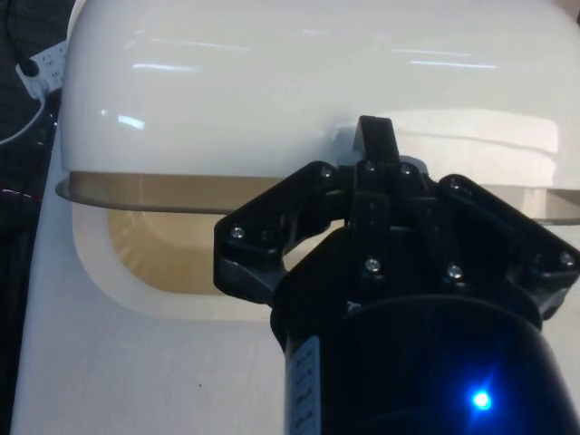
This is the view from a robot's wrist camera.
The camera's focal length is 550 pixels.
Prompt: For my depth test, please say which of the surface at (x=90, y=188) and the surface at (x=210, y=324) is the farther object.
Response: the surface at (x=210, y=324)

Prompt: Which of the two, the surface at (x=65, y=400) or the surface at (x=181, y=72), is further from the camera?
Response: the surface at (x=65, y=400)

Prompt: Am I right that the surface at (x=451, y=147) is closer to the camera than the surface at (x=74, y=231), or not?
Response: yes

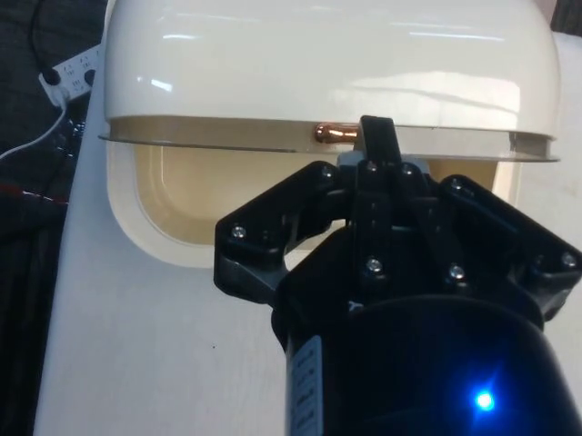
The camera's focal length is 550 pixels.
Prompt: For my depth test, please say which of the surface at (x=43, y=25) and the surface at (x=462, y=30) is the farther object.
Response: the surface at (x=43, y=25)

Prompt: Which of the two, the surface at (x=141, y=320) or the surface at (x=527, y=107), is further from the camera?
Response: the surface at (x=141, y=320)

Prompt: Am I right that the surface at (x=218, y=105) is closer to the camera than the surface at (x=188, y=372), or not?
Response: yes

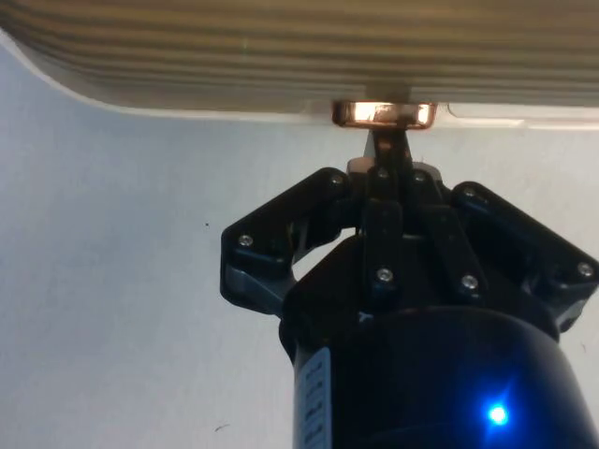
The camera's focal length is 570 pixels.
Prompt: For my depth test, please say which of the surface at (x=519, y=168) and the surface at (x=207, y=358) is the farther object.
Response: the surface at (x=207, y=358)

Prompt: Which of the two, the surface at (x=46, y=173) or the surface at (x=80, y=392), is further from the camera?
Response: the surface at (x=80, y=392)

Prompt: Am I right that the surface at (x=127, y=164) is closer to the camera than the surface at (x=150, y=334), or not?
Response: yes

